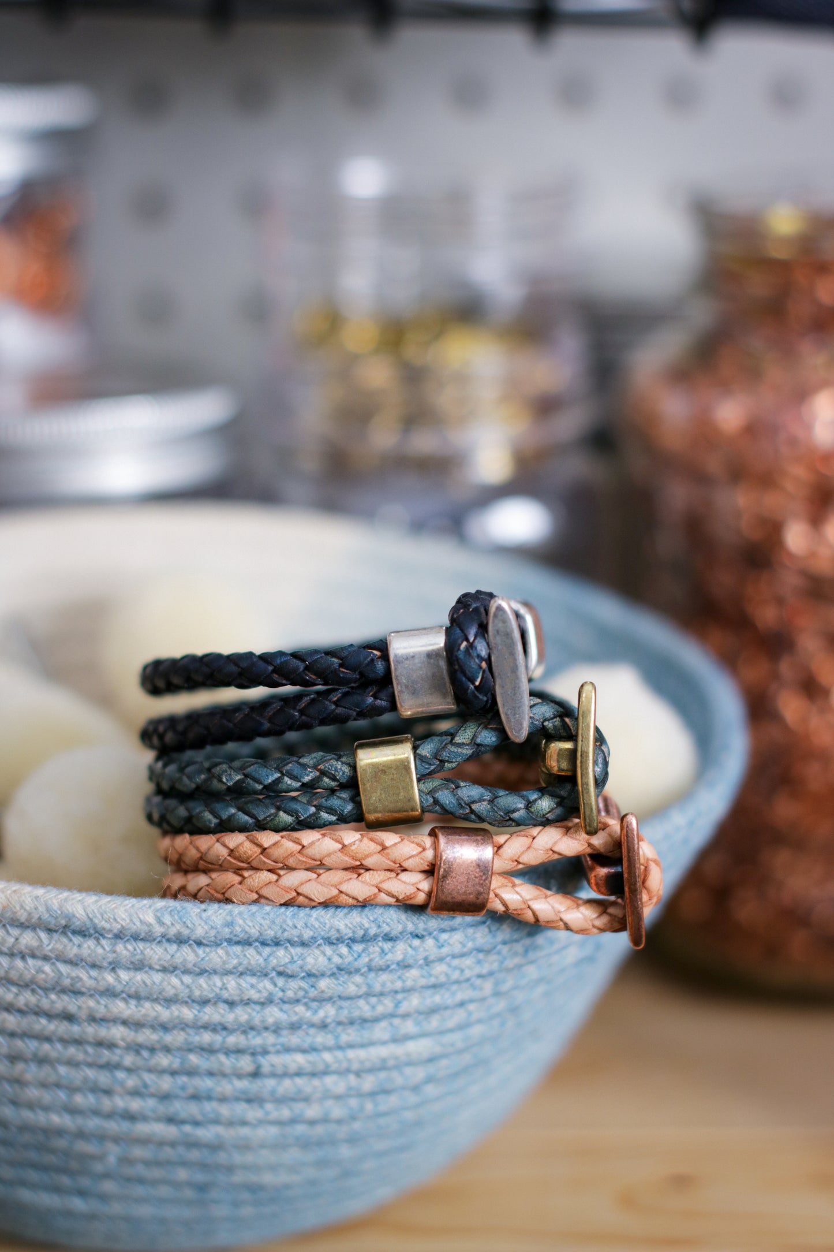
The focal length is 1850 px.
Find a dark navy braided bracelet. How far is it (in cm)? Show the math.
Location: (338, 789)
Endpoints: (150, 800), (608, 763)
Span in the image = √((608 − 150)² + (800 − 763)²) = 459 px
Physical span ≈ 6.3 cm
Distance from the camera = focal length × physical span / span in the image = 1850 × 6.3 / 459 = 25.4 cm
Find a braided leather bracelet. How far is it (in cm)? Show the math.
Location: (404, 873)
Endpoints: (164, 858), (659, 880)
Span in the image = √((659 − 164)² + (880 − 858)²) = 495 px
Physical span ≈ 6.7 cm
Distance from the camera = focal length × physical span / span in the image = 1850 × 6.7 / 495 = 25.0 cm
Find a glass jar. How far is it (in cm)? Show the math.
Location: (429, 361)
Endpoints: (339, 169), (534, 552)
Span in the image = √((534 − 339)² + (552 − 169)²) = 430 px
Physical span ≈ 10.4 cm
Distance from the camera = focal length × physical span / span in the image = 1850 × 10.4 / 430 = 44.7 cm
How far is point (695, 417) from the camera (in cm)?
38.4
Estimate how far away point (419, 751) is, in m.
0.254
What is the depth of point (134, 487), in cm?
43.3
